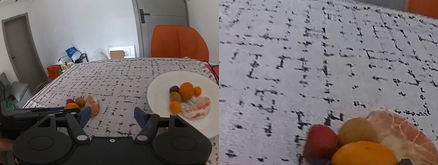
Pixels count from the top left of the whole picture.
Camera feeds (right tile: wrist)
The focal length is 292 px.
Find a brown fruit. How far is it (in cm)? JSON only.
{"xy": [357, 131], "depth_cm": 18.7}
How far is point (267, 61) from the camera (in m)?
0.255
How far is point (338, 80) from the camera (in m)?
0.256
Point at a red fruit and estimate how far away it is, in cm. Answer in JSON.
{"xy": [320, 142], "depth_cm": 17.2}
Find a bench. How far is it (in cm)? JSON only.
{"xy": [251, 77], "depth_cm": 22.8}
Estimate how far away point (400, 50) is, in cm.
34.5
